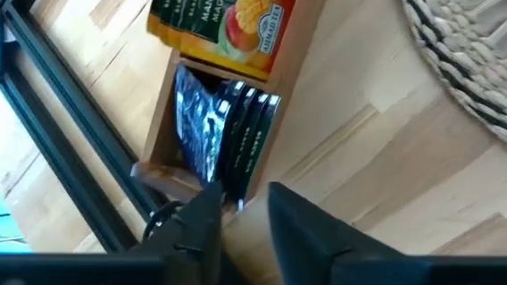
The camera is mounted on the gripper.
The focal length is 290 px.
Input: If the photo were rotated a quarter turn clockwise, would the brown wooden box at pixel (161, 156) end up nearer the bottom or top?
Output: top
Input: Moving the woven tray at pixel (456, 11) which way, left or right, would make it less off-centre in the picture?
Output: left
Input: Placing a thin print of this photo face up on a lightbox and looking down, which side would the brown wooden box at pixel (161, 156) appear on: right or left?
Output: left
